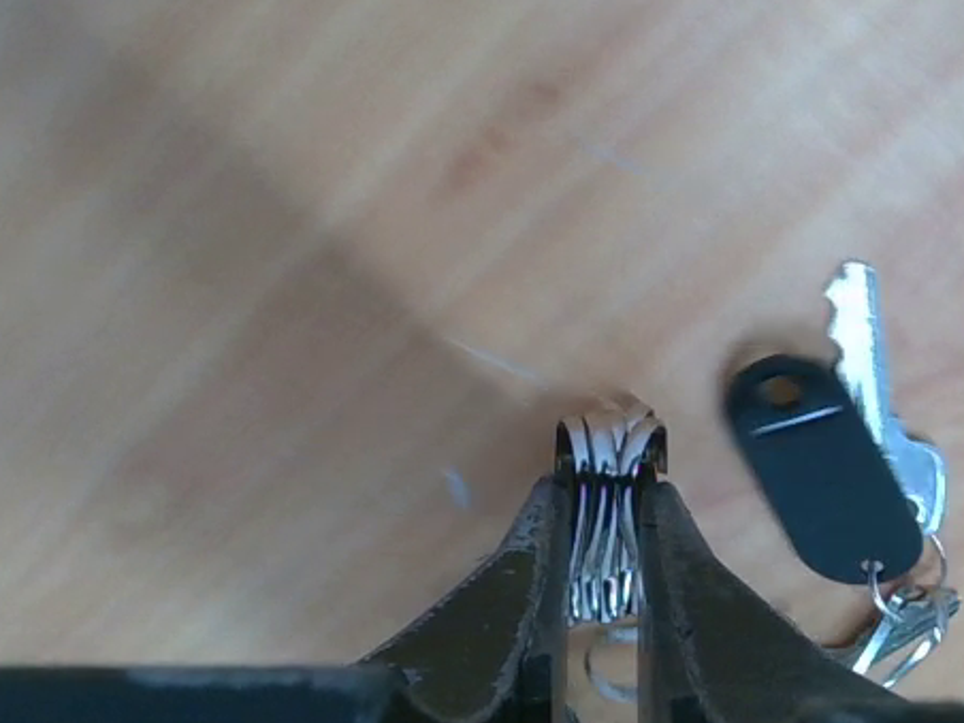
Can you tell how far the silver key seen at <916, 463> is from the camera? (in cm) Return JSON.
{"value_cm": 16.0}
